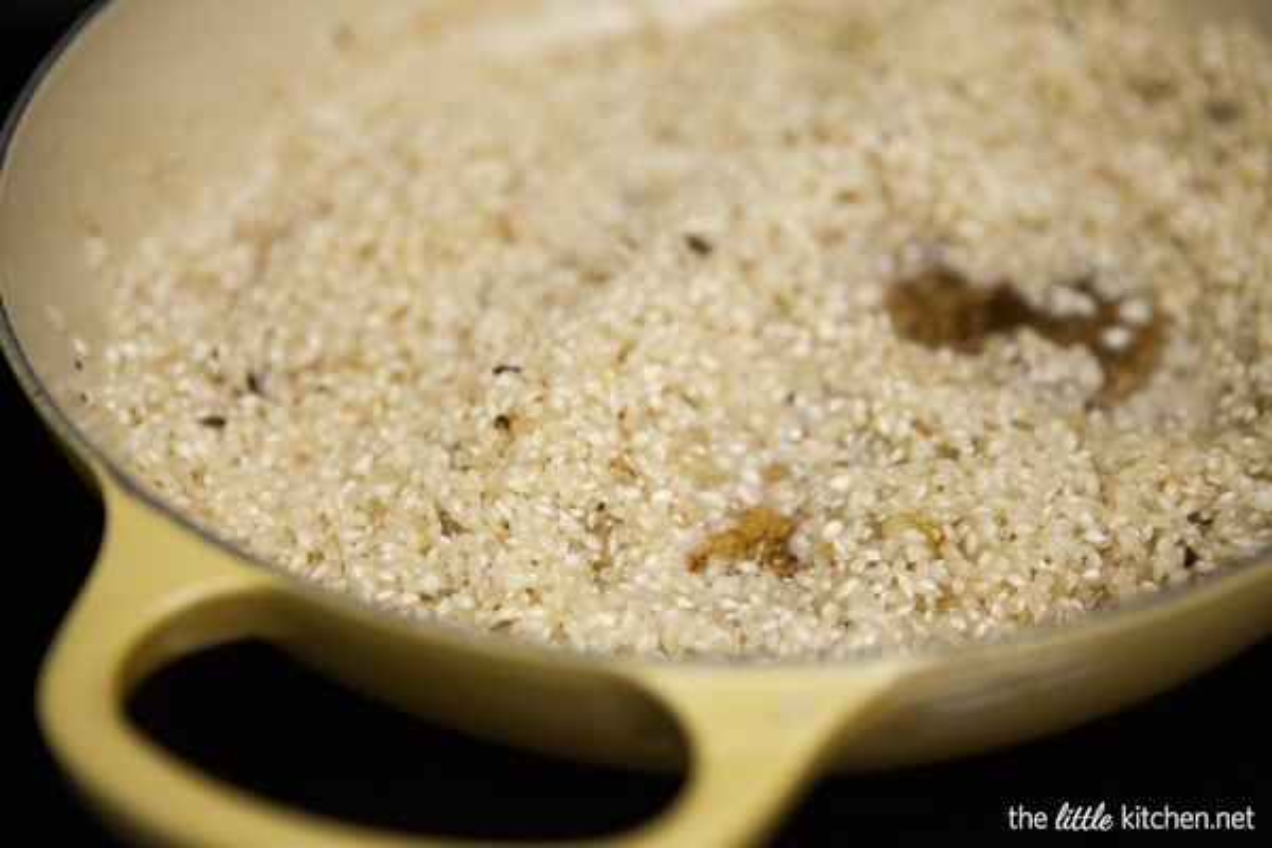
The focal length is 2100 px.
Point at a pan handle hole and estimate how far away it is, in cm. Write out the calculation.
Position in the image: (376, 757)
Edges: (134, 694), (651, 817)
Size in pixels = sqrt((651 - 134)**2 + (817 - 694)**2) = 531 px
Real size ~ 9.0 cm
Distance from the camera = focal length * real size / size in pixels = 2100 * 9.0 / 531 = 35.6 cm
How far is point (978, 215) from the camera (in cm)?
43.1
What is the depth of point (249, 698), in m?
0.365
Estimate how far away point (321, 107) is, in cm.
46.3
